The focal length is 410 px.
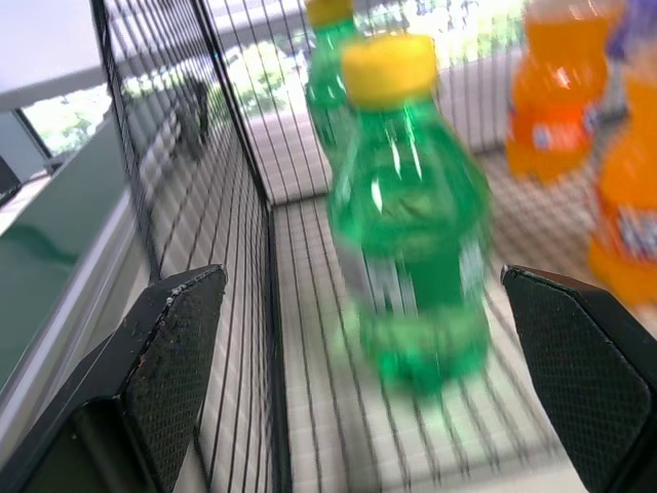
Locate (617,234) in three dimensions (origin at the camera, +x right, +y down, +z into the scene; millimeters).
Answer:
(146, -7, 202)

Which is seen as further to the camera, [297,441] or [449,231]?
[297,441]

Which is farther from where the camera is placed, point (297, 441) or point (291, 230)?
point (291, 230)

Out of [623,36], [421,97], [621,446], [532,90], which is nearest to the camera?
[621,446]

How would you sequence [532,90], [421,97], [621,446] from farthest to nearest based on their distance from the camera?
[532,90]
[421,97]
[621,446]

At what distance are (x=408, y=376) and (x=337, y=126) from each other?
0.554 feet

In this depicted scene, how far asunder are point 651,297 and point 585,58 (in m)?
0.16

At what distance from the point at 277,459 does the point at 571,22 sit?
313 mm

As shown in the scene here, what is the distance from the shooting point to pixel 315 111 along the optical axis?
0.28 meters

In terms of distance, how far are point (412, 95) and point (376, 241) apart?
0.05 meters

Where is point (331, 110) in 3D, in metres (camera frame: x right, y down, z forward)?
(0.002, -0.093, 0.272)

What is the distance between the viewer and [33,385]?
0.17 m

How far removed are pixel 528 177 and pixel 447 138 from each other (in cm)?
20.5

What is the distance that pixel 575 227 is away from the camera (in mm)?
278

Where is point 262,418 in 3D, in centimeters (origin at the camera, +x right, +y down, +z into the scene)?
(-3.5, 9.0, 21.3)

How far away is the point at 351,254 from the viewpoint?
15.8 centimetres

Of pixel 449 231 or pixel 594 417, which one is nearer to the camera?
pixel 594 417

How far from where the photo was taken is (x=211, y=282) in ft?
0.31

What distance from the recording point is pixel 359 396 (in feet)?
0.70

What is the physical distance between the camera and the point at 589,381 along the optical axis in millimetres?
70

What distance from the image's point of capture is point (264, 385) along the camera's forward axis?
0.23m

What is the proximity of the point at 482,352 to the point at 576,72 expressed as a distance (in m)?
0.20

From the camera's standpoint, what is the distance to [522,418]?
0.607ft
